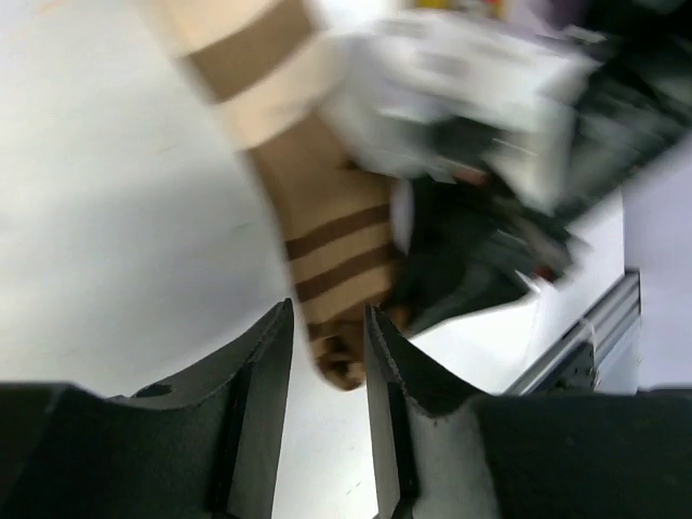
What's the depth of pixel (125, 98) in this frame? No need to be exact. Reply in plain English.
The z-distance from the camera to pixel (125, 98) is 17 cm.
What's the depth of pixel (500, 386) in this frame? No need to be exact. Reply in plain English.
The z-distance from the camera to pixel (500, 386) is 38 cm.
What's the depth of pixel (345, 84) in this frame? No need to be exact. Reply in plain English.
The z-distance from the camera to pixel (345, 84) is 14 cm.
What's the depth of pixel (216, 393) in this frame? No need to be exact. Reply in plain English.
The z-distance from the camera to pixel (216, 393) is 7 cm.
What's the depth of pixel (518, 372) in this frame? No need to be exact. Reply in plain English.
The z-distance from the camera to pixel (518, 372) is 40 cm.
What's the depth of pixel (228, 172) in this frame? No need to be exact. Reply in plain English.
The z-distance from the camera to pixel (228, 172) is 20 cm.
What is the distance between the camera and pixel (316, 455)? No need to be exact. Reply in plain English.
The depth of pixel (316, 455) is 25 cm.
